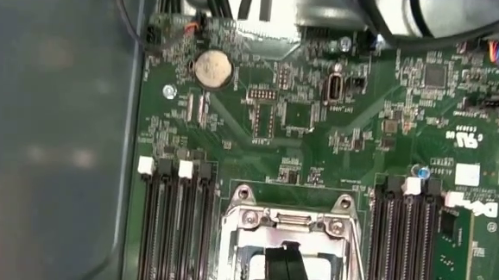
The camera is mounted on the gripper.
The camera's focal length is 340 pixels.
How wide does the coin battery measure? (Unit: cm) It's about 2.0 centimeters across.
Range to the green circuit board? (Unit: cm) 18.9 centimeters or so.
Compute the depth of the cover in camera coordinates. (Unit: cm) It's 18.2 centimeters away.
